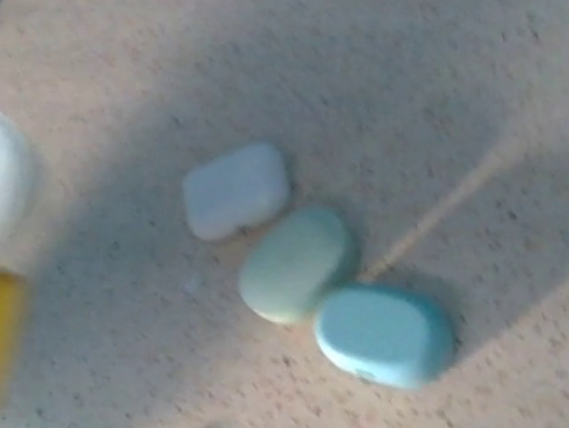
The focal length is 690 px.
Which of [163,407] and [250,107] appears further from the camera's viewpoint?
[250,107]

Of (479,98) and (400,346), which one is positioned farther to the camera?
(479,98)

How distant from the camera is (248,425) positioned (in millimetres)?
324

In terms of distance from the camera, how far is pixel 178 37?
45.2 centimetres

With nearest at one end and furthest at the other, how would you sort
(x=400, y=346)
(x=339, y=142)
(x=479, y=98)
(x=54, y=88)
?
(x=400, y=346) → (x=479, y=98) → (x=339, y=142) → (x=54, y=88)

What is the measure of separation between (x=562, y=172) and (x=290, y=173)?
5.30 inches

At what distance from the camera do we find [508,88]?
34.0cm

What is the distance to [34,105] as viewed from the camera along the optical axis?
1.608 feet

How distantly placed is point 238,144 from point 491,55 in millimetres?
142

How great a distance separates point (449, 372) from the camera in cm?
29.7

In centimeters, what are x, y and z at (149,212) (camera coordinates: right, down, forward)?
(-8.1, -0.1, 40.4)

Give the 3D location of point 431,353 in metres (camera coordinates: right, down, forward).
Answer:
(0.060, 0.057, 0.280)

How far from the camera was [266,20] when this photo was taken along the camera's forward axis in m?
0.425

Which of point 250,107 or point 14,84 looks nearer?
point 250,107

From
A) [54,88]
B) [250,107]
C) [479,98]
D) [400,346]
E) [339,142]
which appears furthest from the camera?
[54,88]

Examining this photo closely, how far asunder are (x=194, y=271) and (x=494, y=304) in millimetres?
159

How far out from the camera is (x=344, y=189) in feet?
1.164

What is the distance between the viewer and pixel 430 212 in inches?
12.99

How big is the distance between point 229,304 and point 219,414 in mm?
57

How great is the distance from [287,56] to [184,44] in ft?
0.265

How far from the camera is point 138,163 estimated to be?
42.3cm

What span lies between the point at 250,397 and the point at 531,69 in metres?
0.208

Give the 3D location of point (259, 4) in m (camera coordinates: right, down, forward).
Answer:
(-0.016, -0.130, 0.434)
